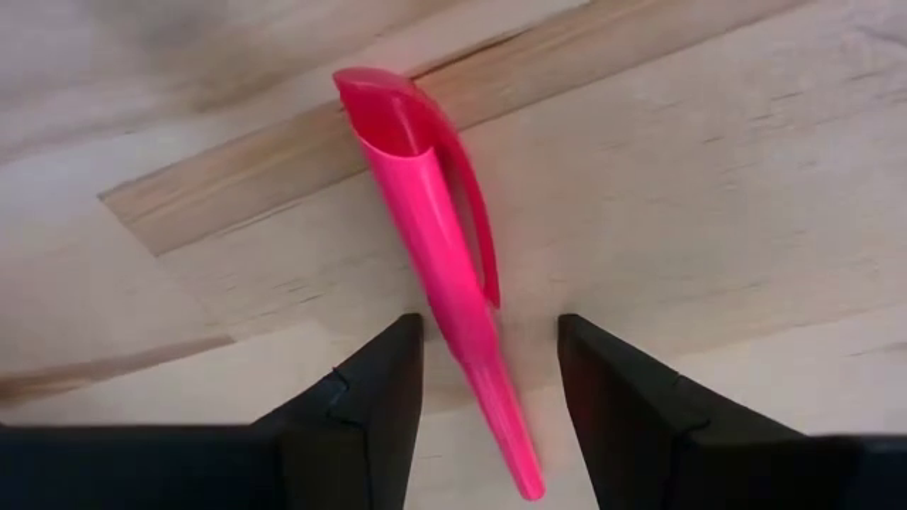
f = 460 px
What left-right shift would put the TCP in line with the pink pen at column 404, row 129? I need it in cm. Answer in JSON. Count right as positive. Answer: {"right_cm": -2}
